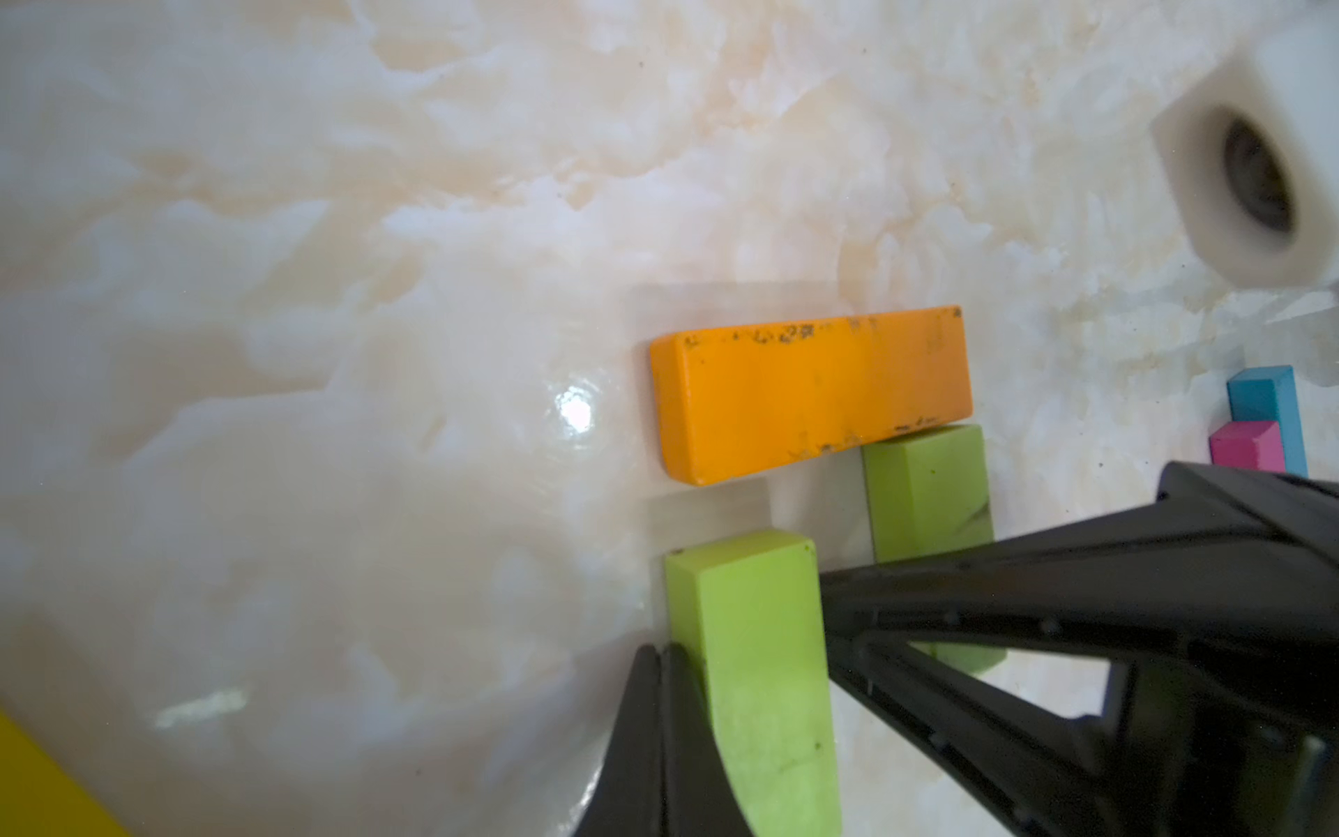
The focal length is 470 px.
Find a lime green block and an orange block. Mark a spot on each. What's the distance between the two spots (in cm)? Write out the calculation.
Lime green block: pixel (741, 585), depth ≈ 8.7 cm
Orange block: pixel (778, 393), depth ≈ 9.7 cm
Offset in the image plane ≈ 3.5 cm
Depth offset = 9.7 - 8.7 = 1.0 cm
Total distance = √(offset in the image plane² + depth offset²) = √(3.5² + 1.0²) = 3.6 cm
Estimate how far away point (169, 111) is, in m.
0.069
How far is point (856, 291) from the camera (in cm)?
12.7
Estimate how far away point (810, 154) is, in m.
0.122
